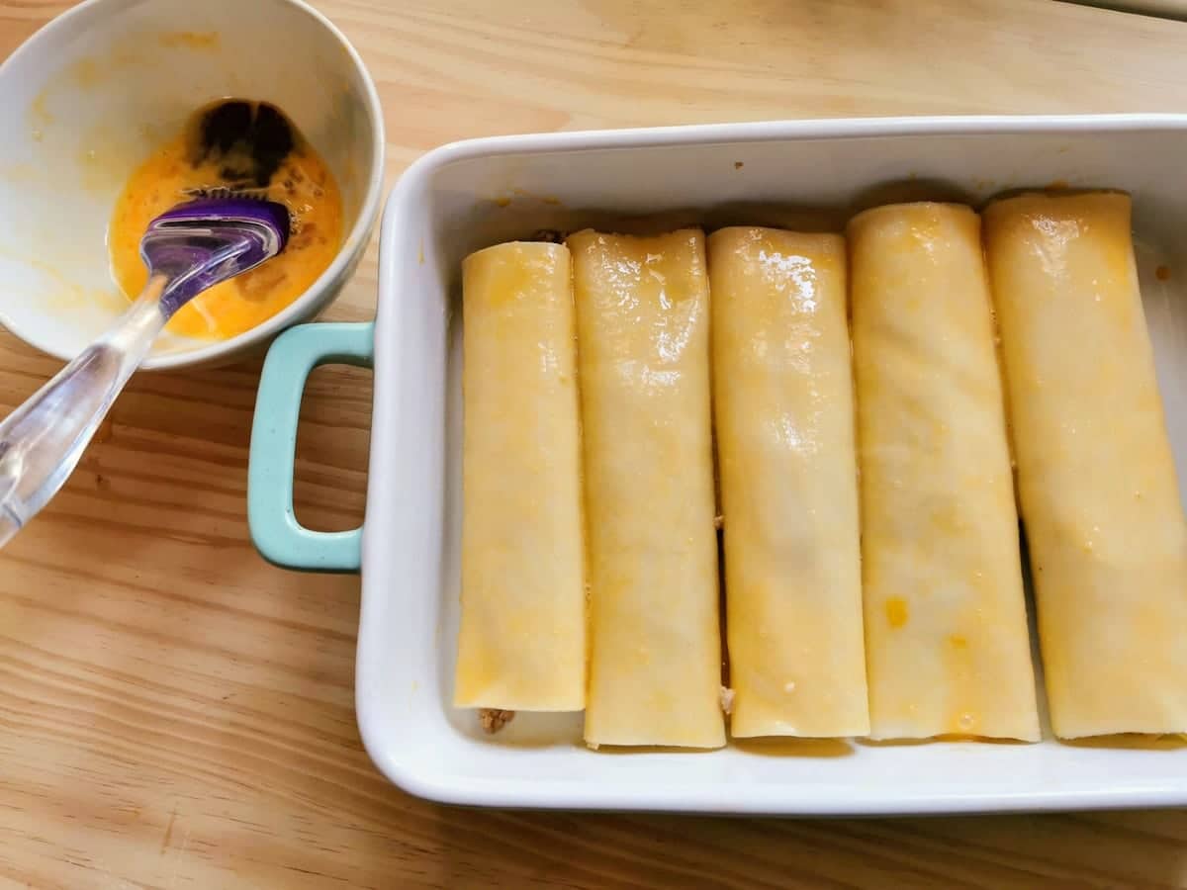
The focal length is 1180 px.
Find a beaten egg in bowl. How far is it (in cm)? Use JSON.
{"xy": [238, 168], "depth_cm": 39.2}
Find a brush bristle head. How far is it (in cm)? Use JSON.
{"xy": [229, 214], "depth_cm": 37.7}
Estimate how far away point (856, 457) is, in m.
0.372
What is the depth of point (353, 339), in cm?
34.7
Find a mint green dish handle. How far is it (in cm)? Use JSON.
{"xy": [283, 447], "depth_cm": 33.4}
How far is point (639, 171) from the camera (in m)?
0.360
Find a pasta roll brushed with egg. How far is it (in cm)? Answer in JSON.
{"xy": [934, 483], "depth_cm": 36.0}
